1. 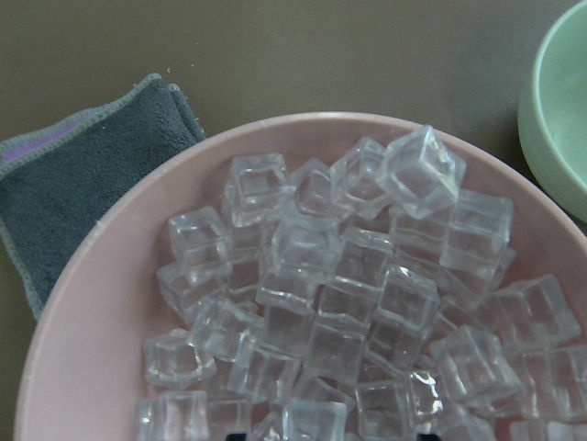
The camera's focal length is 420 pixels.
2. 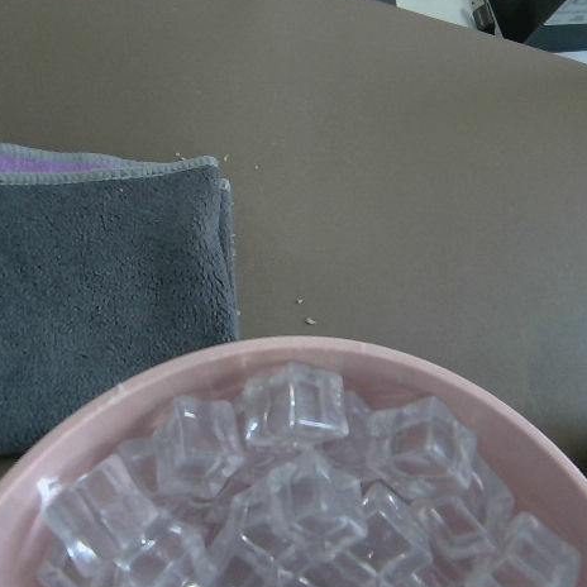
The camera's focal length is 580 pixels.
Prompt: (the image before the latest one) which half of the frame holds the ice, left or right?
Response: Right

